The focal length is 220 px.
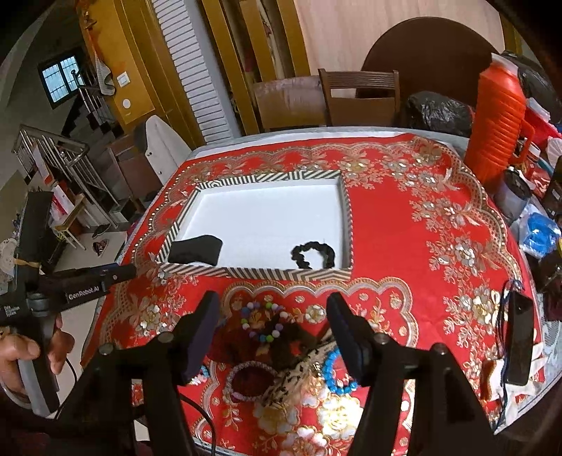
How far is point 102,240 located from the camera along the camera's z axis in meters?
1.93

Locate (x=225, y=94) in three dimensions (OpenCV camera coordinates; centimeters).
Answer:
(-28.1, -89.0, 107.3)

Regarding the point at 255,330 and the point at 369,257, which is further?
the point at 369,257

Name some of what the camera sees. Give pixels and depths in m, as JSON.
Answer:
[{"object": "tray", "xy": [281, 273], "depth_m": 0.294}]

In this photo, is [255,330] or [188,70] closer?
[255,330]

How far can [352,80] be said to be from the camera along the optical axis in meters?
0.73

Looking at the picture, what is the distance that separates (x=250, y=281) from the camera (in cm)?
33.0

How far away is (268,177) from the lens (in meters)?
0.45

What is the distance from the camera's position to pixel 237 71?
2.845 feet

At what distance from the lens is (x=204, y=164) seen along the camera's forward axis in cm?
63.5

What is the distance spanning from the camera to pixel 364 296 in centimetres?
27.3

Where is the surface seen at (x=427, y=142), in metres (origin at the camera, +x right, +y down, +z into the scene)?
(0.426, -0.267, 0.428)

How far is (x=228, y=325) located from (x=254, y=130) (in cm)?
115.8

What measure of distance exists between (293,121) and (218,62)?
61.9cm

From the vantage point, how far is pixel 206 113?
3.542 ft

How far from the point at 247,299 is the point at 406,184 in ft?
1.31

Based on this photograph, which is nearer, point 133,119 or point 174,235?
point 174,235

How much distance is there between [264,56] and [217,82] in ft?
1.10
